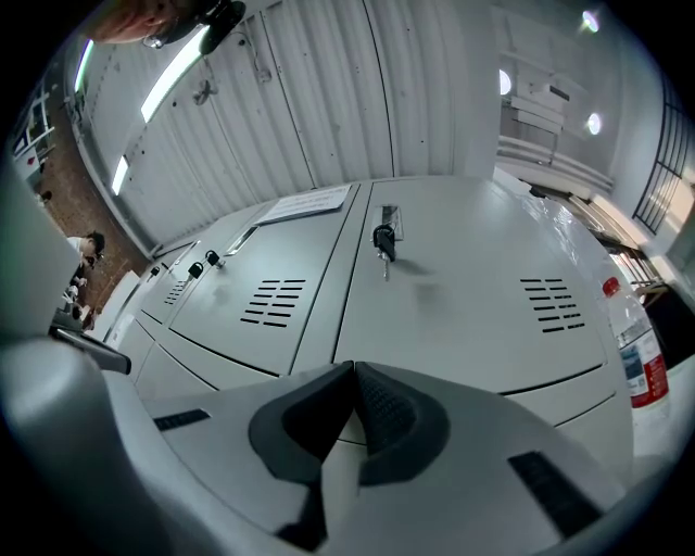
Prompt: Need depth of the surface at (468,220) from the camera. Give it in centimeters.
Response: 19.9

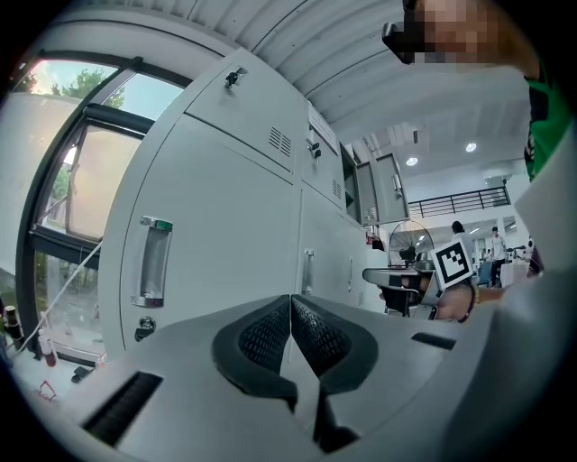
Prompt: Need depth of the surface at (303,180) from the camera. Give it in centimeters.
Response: 35.0

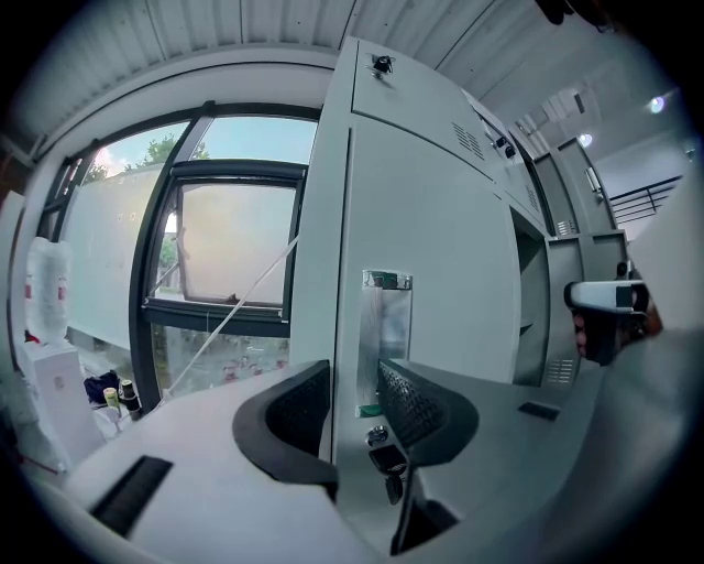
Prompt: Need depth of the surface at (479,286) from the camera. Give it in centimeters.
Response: 14.2

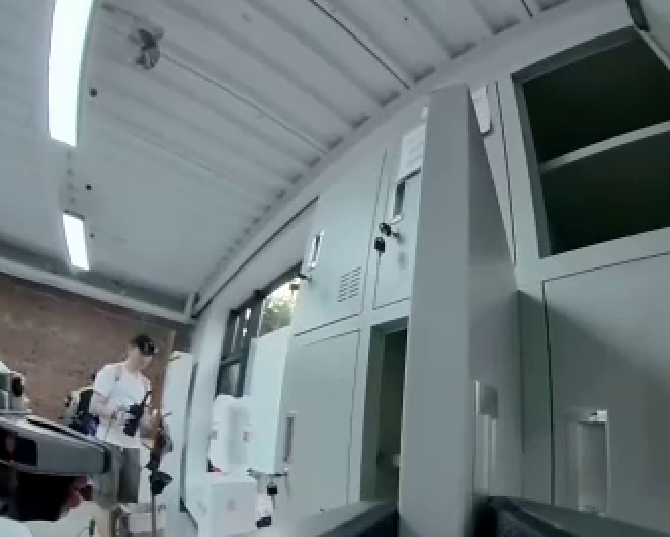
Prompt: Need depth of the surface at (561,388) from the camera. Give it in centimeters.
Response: 22.1

